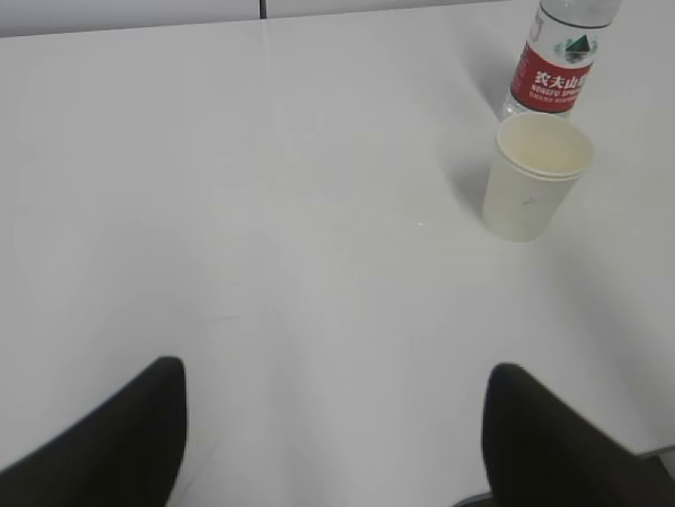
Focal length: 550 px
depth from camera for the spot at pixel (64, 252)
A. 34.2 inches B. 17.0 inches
B
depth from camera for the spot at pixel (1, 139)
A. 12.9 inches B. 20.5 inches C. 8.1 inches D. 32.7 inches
B
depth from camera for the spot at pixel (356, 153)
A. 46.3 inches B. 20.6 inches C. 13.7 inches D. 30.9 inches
B
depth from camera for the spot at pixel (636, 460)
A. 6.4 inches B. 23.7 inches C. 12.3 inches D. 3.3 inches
D
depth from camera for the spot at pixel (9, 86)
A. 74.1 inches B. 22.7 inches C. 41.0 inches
B
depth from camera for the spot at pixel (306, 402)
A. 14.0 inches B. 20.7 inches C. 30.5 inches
A
